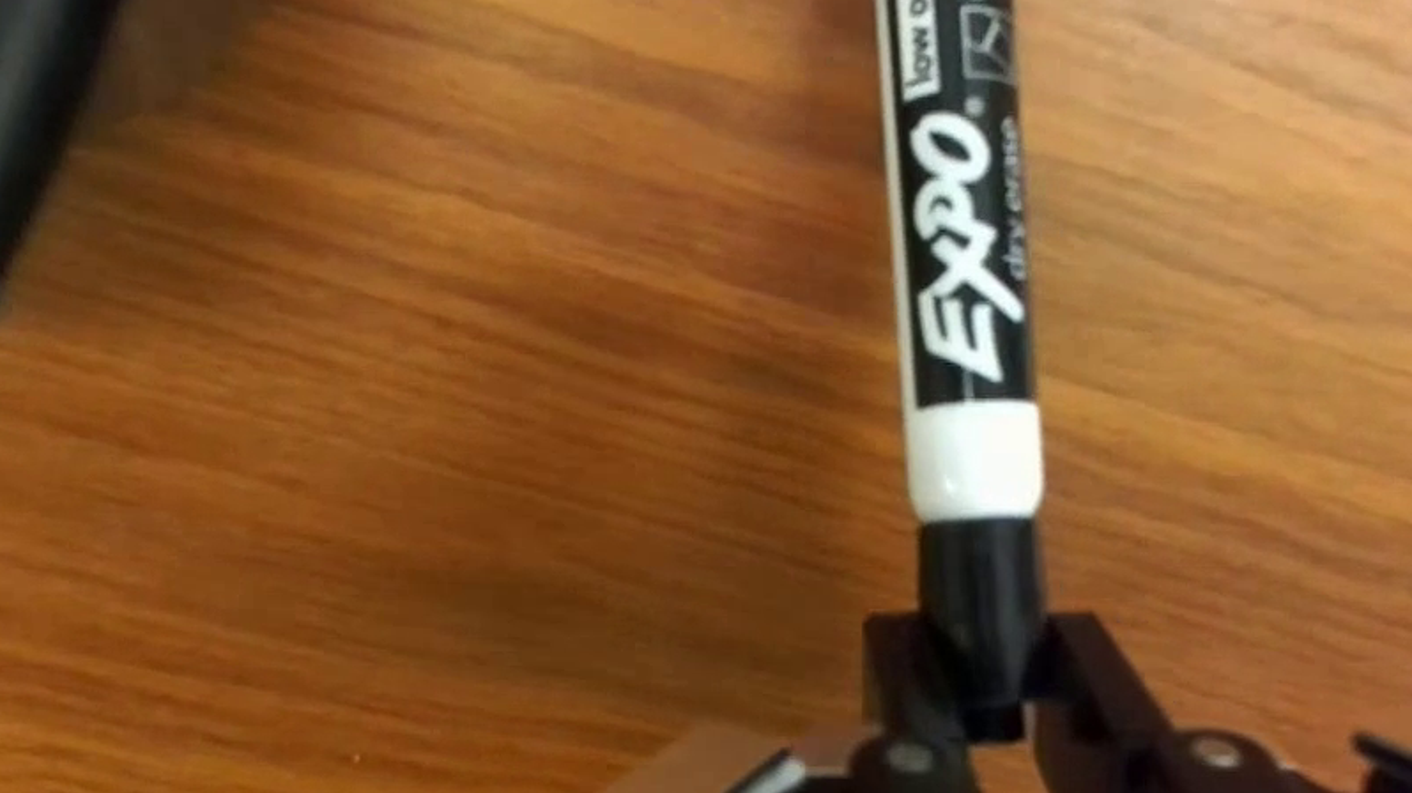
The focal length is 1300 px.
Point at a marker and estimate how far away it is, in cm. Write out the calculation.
Pixel: (945, 390)
Endpoints: (897, 329), (1028, 320)
Apparent size = sqrt((1028 - 897)**2 + (329 - 320)**2) = 131 px
Physical size ~ 1.6 cm
Depth = focal length * physical size / apparent size = 1300 * 1.6 / 131 = 15.9 cm
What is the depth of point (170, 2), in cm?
18.1
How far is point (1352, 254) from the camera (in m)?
0.202
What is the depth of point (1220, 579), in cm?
21.9
